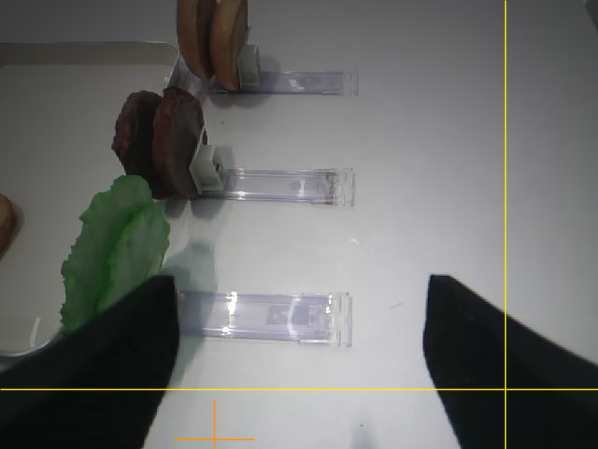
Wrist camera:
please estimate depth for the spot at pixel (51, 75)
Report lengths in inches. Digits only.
21.3
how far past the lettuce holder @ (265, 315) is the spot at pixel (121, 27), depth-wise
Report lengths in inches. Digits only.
9.6
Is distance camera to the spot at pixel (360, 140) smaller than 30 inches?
Yes.
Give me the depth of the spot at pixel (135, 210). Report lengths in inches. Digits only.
11.4
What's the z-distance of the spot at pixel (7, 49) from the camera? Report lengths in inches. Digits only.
21.6
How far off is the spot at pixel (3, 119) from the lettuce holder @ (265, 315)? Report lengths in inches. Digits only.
14.9
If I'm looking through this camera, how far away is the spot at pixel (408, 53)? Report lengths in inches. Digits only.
20.5
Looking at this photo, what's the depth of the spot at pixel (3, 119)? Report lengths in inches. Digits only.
19.6
